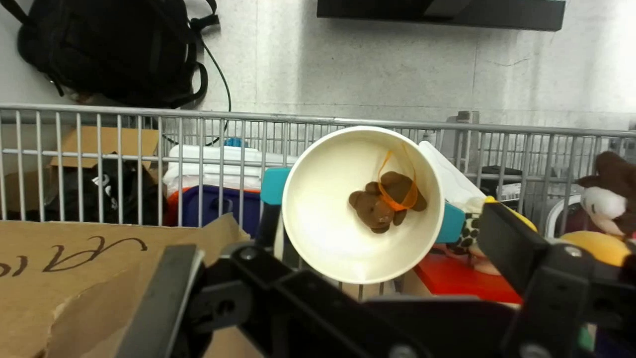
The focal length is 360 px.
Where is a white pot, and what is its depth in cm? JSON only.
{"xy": [320, 204], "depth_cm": 31.6}
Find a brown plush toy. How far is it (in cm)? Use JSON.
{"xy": [378, 206], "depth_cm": 30.7}
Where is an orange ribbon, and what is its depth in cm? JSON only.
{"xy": [397, 205], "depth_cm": 30.8}
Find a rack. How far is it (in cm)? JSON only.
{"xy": [318, 120], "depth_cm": 32.9}
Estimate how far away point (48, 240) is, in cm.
29.9
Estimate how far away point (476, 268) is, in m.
0.294
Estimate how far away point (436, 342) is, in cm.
8.2
